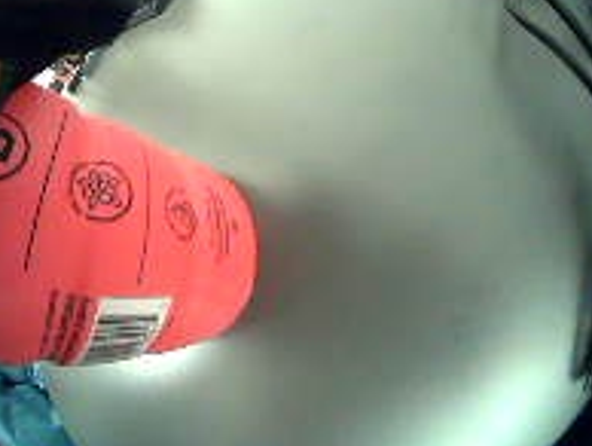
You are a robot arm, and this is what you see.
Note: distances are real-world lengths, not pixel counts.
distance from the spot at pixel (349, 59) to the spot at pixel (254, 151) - 0.055 meters
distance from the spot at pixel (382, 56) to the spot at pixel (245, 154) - 0.069 meters
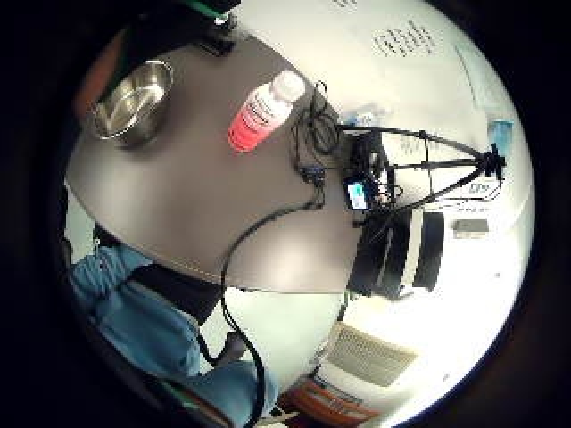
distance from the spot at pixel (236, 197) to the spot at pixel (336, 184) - 0.379 meters
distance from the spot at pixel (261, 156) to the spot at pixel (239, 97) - 0.174 meters
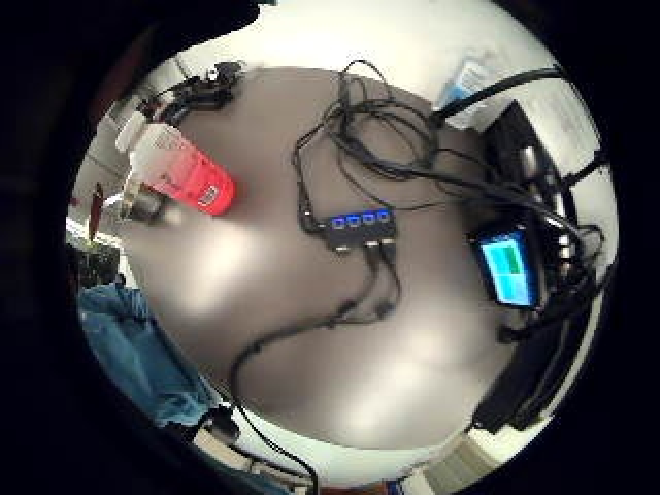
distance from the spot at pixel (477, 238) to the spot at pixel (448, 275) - 0.076 meters
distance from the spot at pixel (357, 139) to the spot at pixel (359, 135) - 0.040 meters
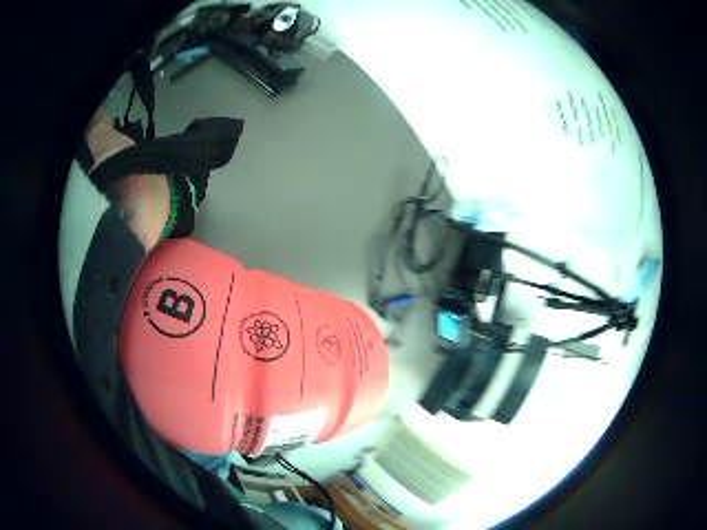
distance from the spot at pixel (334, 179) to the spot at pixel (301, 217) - 0.083 meters
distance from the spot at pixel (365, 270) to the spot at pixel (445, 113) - 0.380 meters
